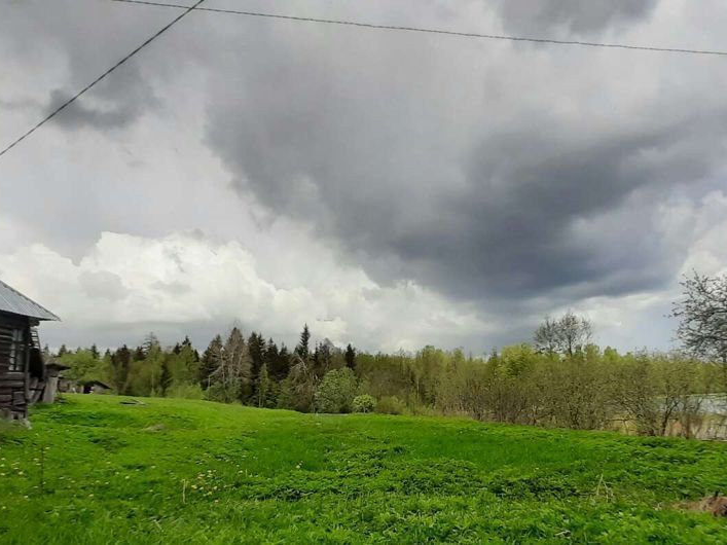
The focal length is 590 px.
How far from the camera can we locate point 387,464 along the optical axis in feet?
49.0

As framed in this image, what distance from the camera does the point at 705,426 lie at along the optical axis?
2353 centimetres

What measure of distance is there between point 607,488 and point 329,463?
7374 mm

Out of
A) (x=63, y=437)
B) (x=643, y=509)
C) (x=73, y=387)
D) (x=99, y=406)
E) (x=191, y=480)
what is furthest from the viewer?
(x=73, y=387)

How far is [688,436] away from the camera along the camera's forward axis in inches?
947

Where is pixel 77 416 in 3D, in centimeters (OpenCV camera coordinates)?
(-1275, 657, 2889)

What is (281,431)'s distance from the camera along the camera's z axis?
87.8 ft

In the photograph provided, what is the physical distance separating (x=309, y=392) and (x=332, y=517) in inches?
2144

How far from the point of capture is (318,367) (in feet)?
245

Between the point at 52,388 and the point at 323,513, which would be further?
the point at 52,388

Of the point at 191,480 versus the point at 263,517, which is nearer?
the point at 263,517

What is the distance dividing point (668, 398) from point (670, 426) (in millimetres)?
1389

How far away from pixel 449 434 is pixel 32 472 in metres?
14.8

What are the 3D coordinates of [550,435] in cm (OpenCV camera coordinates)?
(752, 651, 2291)

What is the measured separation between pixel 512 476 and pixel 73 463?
10.5 m

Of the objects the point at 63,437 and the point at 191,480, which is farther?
the point at 63,437

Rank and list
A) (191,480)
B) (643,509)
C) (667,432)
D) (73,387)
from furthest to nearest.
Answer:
(73,387) → (667,432) → (191,480) → (643,509)

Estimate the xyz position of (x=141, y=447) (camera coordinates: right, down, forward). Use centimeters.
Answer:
(-684, 552, 1975)

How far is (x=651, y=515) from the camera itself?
688cm

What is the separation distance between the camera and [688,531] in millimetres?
5928

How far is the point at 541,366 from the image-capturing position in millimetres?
33392

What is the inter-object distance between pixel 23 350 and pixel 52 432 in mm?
3906

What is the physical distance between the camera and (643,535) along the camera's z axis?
19.1 feet
